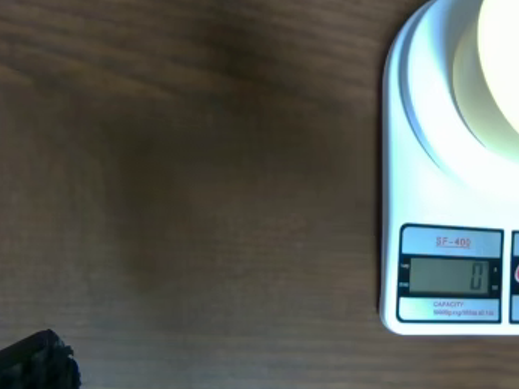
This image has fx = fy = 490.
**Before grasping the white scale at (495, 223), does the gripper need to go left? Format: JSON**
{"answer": false}

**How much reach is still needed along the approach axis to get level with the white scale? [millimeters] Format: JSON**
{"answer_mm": 184}

